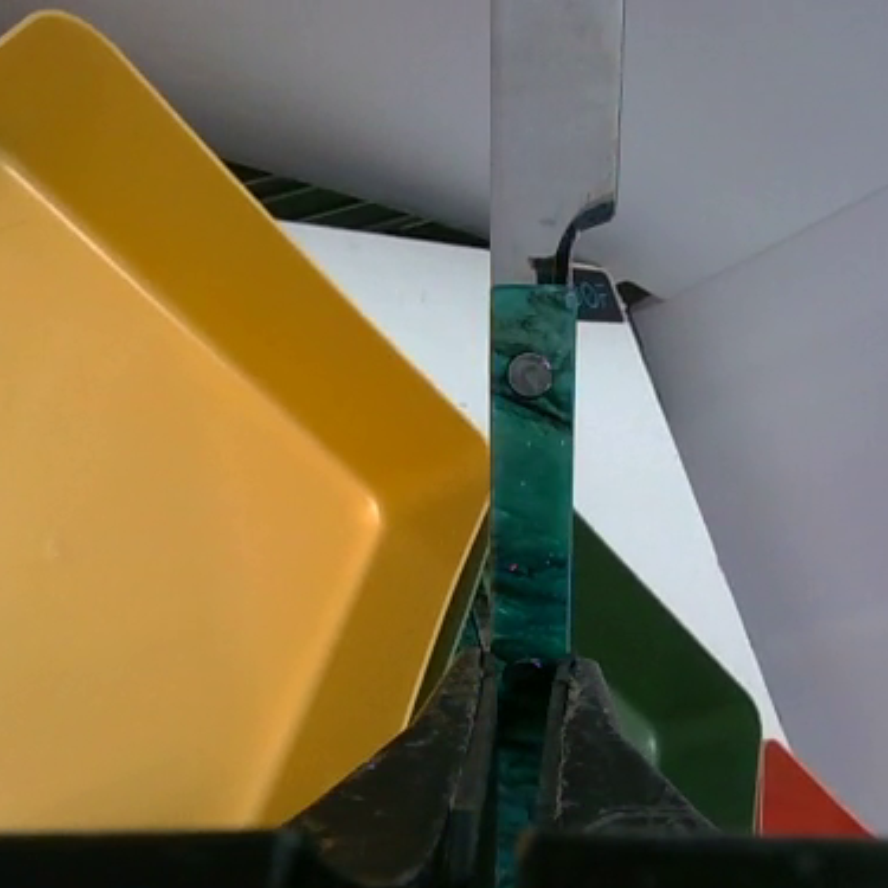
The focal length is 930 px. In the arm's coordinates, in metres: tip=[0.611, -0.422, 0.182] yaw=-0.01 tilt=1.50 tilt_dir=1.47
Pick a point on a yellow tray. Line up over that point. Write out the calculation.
Yellow tray: at (155, 510)
Going straight down, the gripper lands at: (60, 846)
Gap right in the image ≈ -0.004 m
Gap up in the image ≈ 0.102 m
Image right, in the arm's axes = (cos(yaw), sin(yaw)) = (cos(-0.01), sin(-0.01)) = (1.000, -0.010)
Image up, in the arm's axes = (-sin(yaw), cos(yaw)) = (0.010, 1.000)
Move = gap right · image right + gap up · image up = -0.004 · (1.000, -0.010) + 0.102 · (0.010, 1.000) = (-0.003, 0.102) m
New position = tip + move = (0.611, -0.422) + (-0.003, 0.102) = (0.608, -0.320) m
Distance to move = √((-0.003)² + 0.102²) = 0.102 m
Lined up already (within 0.02 m)? 0.102 ≥ 0.02, so no
